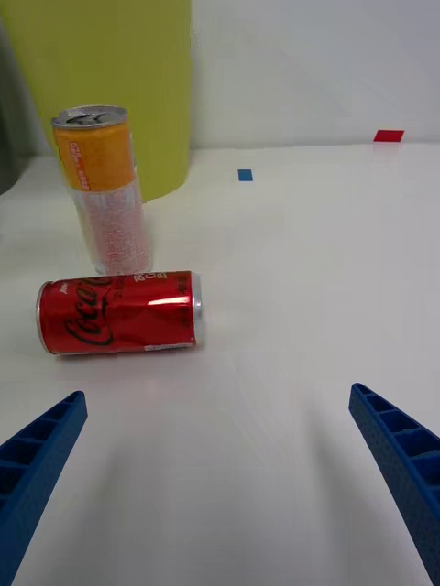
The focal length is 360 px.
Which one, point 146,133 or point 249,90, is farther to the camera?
point 249,90

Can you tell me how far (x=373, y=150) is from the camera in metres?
0.540

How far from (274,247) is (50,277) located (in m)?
0.212

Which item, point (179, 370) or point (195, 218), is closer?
point (179, 370)

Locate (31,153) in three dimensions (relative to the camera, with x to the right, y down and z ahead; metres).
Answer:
(-0.283, -0.213, 0.538)

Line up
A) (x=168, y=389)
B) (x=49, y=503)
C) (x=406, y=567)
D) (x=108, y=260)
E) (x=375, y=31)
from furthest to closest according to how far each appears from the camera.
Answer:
(x=375, y=31), (x=108, y=260), (x=168, y=389), (x=49, y=503), (x=406, y=567)

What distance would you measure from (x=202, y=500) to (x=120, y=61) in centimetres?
36.4

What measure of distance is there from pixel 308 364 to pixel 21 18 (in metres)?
0.372

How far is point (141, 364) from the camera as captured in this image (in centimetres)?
25.2

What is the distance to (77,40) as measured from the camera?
313 millimetres

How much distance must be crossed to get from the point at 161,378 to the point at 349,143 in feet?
1.631

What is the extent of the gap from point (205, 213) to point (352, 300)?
192 mm

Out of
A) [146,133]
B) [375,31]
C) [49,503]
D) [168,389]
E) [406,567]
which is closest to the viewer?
[406,567]

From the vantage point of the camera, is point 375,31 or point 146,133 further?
point 375,31

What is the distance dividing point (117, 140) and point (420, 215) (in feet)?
1.087

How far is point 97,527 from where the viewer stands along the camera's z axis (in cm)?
17.8

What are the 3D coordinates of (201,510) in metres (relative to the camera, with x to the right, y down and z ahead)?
(-0.009, 0.112, 0.183)

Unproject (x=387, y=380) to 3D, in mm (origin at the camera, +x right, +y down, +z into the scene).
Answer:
(113, 58, 239)

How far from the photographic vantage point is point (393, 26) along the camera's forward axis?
0.459 m

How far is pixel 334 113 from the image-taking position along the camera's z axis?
0.529 metres

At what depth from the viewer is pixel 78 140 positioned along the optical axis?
23.2 cm

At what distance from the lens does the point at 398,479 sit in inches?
4.05

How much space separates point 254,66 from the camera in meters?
0.482
